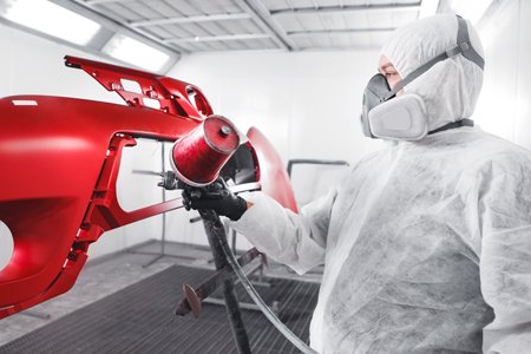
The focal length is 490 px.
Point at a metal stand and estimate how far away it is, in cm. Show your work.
Position in the image: (164, 218)
Edges: (161, 142), (161, 259)
Span in the image = 259 - 142 = 117 px
Physical span ≈ 80.3 cm
Depth = focal length × physical span / span in the image = 490 × 80.3 / 117 = 336.3 cm
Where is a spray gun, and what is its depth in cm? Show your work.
Position in the image: (201, 155)
Edges: (171, 189), (230, 122)
Span in the image = √((230 - 171)² + (189 - 122)²) = 89 px
Physical span ≈ 17.2 cm
Depth = focal length × physical span / span in the image = 490 × 17.2 / 89 = 94.7 cm
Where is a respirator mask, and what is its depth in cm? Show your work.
Position in the image: (408, 105)
Edges: (367, 136), (471, 44)
Span in the image = √((471 - 367)² + (136 - 44)²) = 139 px
Physical span ≈ 29.2 cm
Depth = focal length × physical span / span in the image = 490 × 29.2 / 139 = 102.9 cm
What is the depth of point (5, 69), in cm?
242.8
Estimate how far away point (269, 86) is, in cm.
352.9
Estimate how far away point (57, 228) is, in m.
0.967
